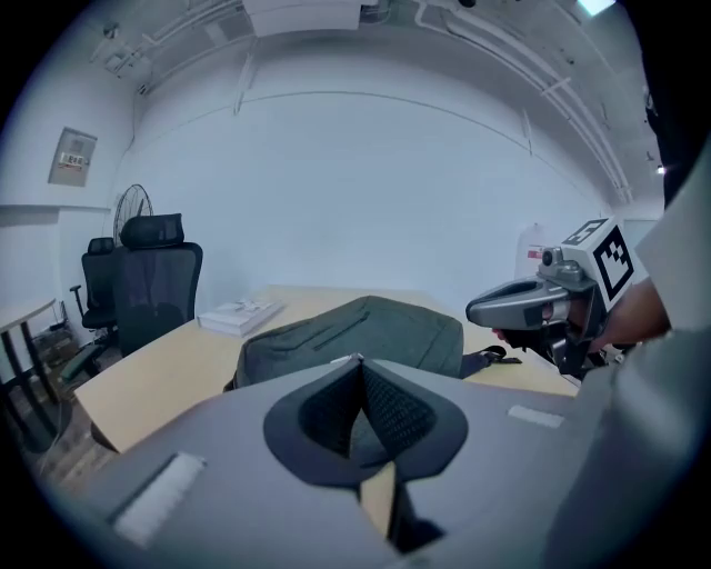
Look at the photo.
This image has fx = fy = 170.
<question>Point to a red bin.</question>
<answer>I can't spot any red bin.</answer>
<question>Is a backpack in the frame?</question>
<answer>Yes</answer>
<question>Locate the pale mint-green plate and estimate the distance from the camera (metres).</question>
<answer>I can't spot any pale mint-green plate.</answer>
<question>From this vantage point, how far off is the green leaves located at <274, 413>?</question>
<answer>I don't see the green leaves anywhere in the frame.</answer>
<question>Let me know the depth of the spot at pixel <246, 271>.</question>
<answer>0.952 m</answer>
